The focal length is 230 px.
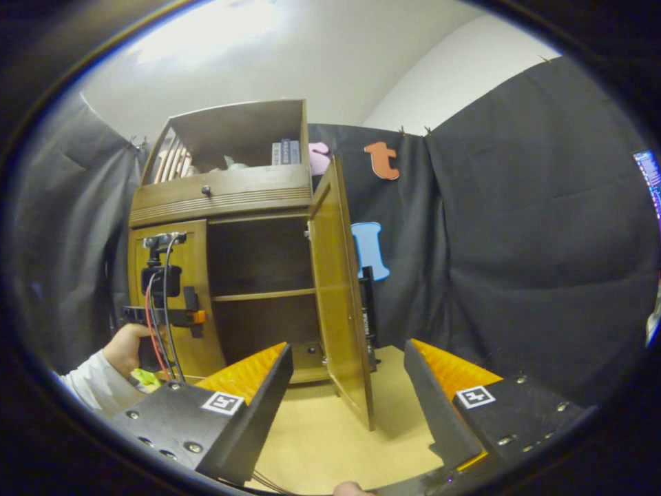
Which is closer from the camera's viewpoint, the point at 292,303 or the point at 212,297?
the point at 212,297

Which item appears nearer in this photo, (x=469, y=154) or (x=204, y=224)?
(x=204, y=224)

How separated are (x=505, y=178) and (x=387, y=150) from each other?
72.7 cm

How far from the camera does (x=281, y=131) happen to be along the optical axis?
0.889 m

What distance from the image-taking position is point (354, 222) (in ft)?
3.479

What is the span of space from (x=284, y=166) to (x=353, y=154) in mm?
690

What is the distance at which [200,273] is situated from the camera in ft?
1.638

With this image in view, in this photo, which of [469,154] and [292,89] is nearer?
[469,154]

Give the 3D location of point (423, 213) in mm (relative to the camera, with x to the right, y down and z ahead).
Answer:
(485, -211, 1074)

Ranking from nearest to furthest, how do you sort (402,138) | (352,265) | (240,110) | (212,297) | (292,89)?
(352,265), (212,297), (240,110), (402,138), (292,89)

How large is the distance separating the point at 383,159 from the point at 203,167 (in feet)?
3.288

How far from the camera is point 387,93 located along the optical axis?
6.634 feet

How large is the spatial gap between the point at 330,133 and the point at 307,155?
682 millimetres

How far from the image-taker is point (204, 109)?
2.081 feet

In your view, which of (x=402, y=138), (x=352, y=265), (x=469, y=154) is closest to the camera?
(x=352, y=265)

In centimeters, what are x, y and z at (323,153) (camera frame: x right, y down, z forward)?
(-4.3, -58.4, 110.8)

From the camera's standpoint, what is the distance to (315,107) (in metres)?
2.326

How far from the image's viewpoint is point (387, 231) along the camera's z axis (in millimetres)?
1066

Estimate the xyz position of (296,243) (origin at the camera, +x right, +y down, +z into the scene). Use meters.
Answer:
(-0.138, -0.021, 0.882)

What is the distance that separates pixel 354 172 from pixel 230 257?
78.5cm

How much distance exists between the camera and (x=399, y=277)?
999 mm

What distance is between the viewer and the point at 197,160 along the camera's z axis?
925mm

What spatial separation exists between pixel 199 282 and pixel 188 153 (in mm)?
867
